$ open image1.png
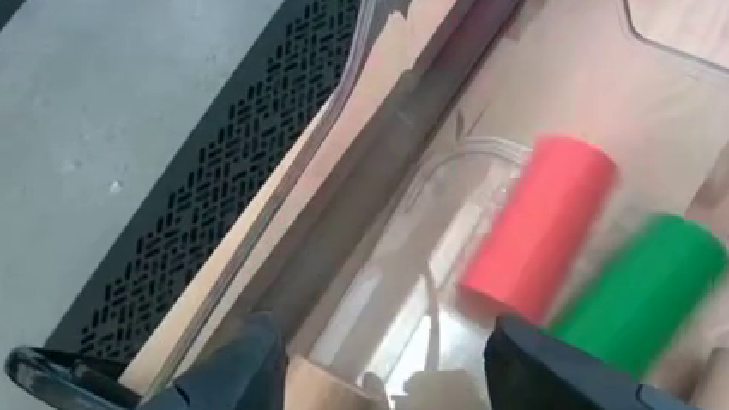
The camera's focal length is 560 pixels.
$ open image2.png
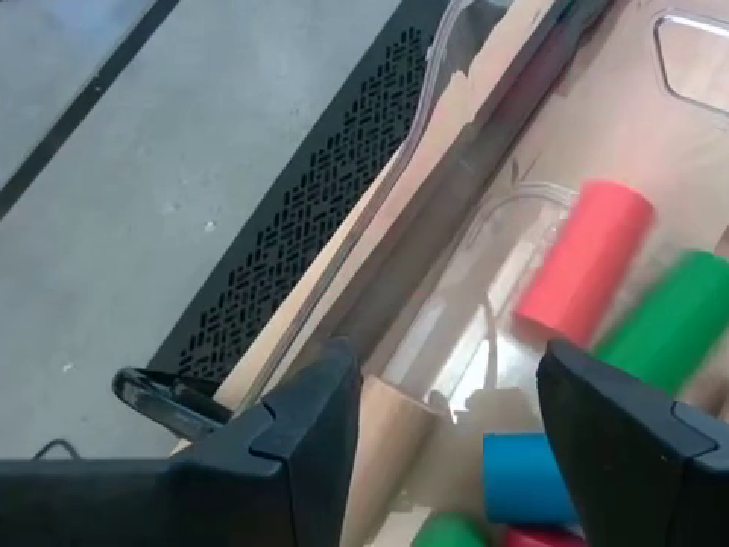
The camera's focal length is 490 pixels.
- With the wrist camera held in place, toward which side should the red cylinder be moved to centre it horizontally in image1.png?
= left
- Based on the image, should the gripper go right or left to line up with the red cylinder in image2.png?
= right
